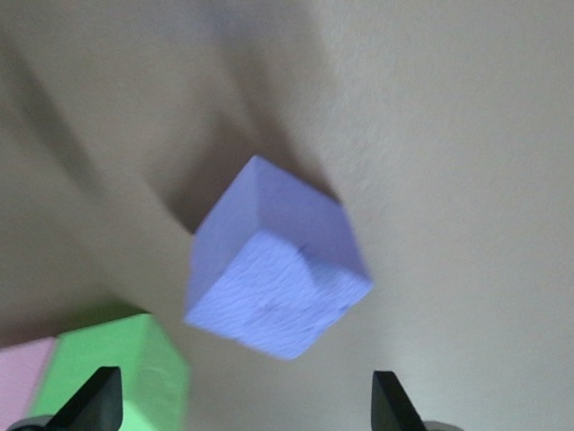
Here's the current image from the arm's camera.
Input: How far is point (63, 351) from where the picture was taken?
Output: Somewhere near 9.8 inches.
Input: In this image, is point (127, 264) over 5.1 inches away from the camera?
Output: yes
Input: Is point (300, 272) at a shallower depth than point (439, 415)?
Output: yes
Input: Which one is farther, camera-wise: point (535, 149) or point (115, 115)?
Output: Point (535, 149) is farther.
Input: Checking: how far is point (498, 235) from my camera right now?
Output: Around 9.6 inches.
Input: How far is point (498, 235) to point (439, 415)?
Output: It's about 7.5 inches.
Input: How far off is point (115, 115) from point (300, 272)?
Output: It's about 4.1 inches.
